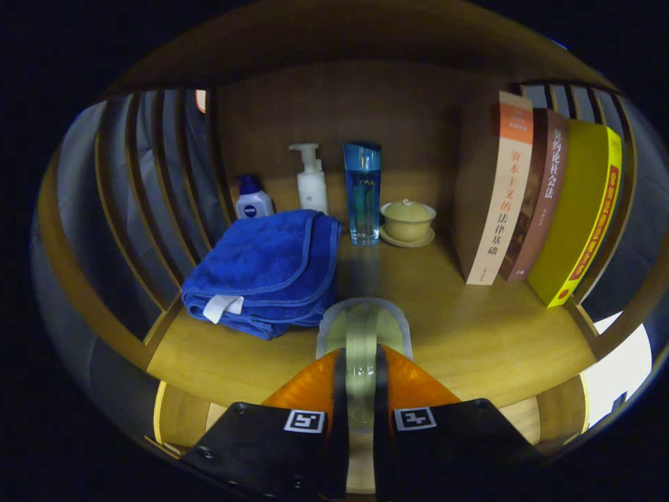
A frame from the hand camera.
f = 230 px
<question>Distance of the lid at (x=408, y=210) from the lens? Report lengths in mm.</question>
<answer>333 millimeters.</answer>
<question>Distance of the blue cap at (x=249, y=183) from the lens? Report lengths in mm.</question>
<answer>369 millimeters.</answer>
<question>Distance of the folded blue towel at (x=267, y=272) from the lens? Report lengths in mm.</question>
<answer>233 millimeters.</answer>
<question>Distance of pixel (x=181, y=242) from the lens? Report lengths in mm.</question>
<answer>291 millimeters.</answer>
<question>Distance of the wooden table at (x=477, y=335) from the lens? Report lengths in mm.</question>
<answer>197 millimeters.</answer>
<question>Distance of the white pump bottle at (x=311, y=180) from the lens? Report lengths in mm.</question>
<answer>355 millimeters.</answer>
